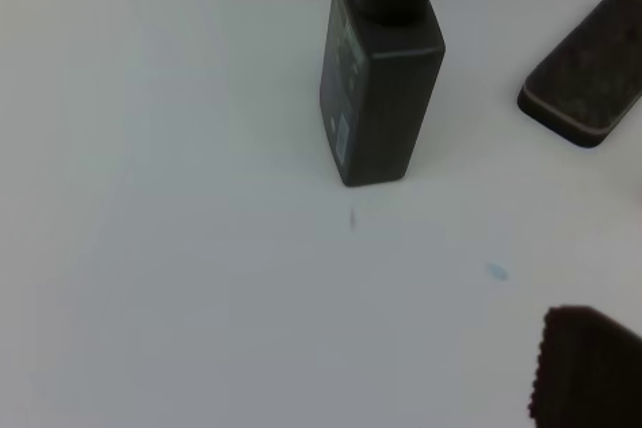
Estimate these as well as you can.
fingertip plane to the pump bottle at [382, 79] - 8.8 inches
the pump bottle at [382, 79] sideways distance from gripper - 2.3 inches to the right
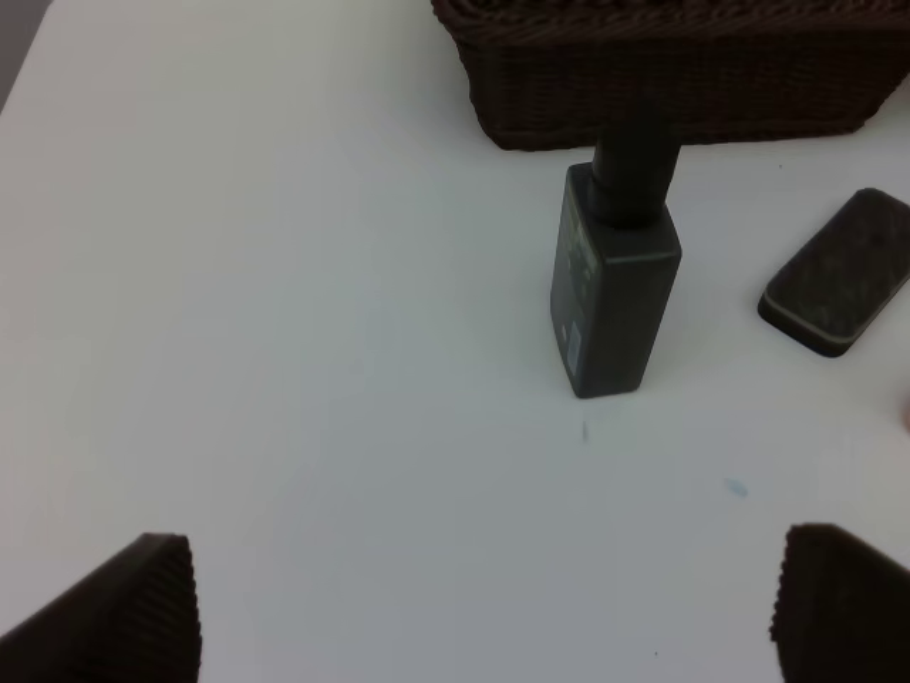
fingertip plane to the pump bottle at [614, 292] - 8.9 inches
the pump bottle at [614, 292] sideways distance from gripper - 2.3 inches to the right
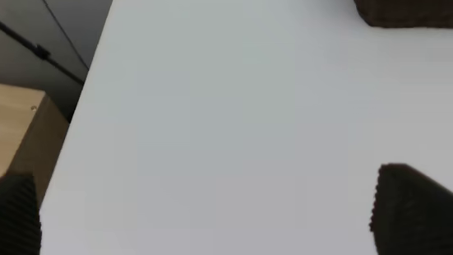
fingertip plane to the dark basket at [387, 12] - 15.5 inches
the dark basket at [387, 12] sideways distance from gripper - 7.8 inches to the right
